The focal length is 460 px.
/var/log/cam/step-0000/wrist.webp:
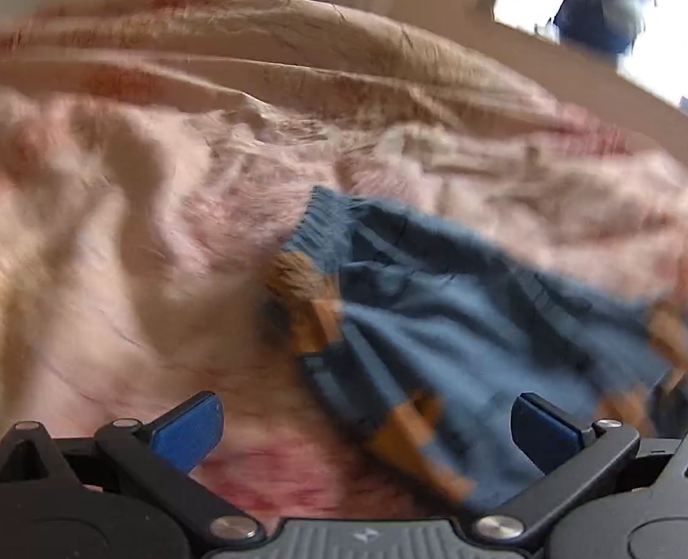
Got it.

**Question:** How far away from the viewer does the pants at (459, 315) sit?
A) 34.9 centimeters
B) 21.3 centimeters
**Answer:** B

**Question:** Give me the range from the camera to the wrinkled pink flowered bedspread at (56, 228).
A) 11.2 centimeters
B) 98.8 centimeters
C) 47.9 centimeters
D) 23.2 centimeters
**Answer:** D

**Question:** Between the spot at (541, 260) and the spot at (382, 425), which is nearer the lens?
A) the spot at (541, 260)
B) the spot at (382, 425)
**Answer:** B

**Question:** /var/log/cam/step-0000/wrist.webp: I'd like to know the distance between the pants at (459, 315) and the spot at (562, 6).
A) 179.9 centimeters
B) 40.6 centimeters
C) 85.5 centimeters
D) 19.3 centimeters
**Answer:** A

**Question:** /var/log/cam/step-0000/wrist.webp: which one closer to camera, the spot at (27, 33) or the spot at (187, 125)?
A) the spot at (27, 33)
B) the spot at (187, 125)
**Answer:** B

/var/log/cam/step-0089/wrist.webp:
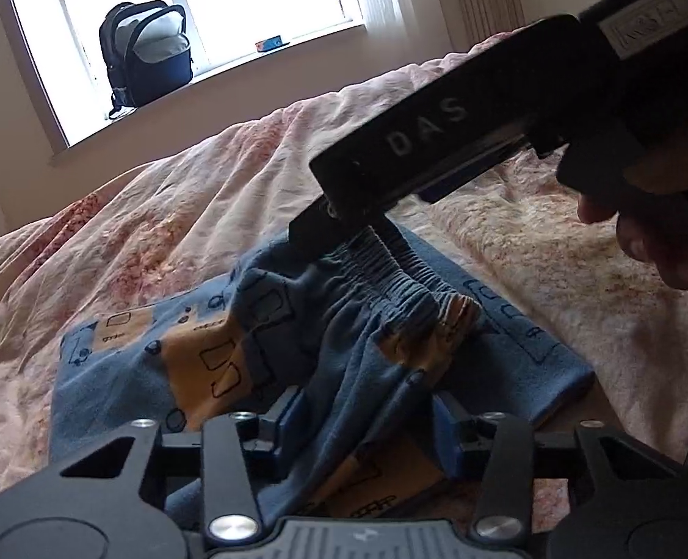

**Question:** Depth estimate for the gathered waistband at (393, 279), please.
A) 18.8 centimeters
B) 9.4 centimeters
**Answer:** A

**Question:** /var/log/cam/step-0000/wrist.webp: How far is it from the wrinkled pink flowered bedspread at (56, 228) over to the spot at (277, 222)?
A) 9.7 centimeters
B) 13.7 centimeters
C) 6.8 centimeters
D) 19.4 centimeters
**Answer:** B

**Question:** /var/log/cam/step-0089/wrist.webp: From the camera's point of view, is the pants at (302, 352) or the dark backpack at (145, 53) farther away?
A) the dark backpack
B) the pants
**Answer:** A

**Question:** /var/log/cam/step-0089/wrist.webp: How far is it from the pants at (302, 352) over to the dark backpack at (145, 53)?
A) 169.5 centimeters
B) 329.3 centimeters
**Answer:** A

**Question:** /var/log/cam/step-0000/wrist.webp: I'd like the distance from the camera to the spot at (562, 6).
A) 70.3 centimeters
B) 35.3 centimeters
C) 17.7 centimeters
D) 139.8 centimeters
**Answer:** D

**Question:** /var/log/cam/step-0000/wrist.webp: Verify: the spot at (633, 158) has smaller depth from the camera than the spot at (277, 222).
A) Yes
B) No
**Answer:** B

